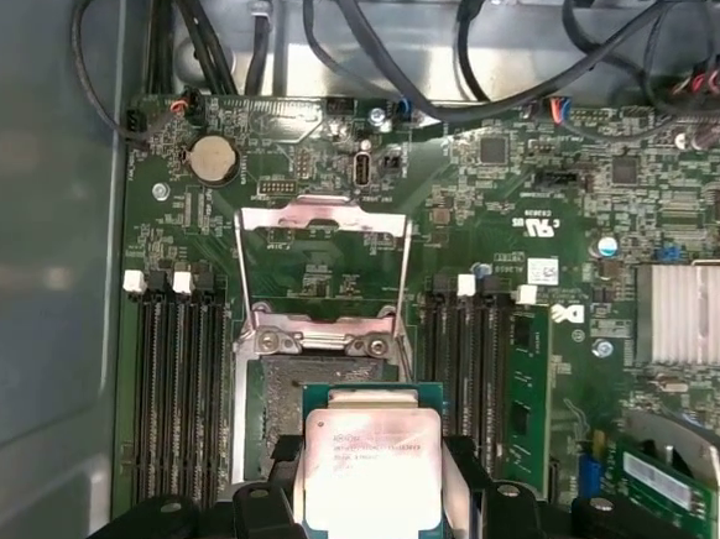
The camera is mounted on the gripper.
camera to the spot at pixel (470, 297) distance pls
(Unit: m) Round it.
0.21 meters
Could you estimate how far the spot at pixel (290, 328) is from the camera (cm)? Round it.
21 centimeters
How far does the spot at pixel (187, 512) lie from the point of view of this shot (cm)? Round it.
10 centimeters
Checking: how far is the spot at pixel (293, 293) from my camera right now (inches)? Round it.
8 inches
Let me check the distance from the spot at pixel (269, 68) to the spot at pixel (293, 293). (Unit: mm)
109 millimeters
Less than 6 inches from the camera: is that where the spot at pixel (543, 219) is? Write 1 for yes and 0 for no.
0
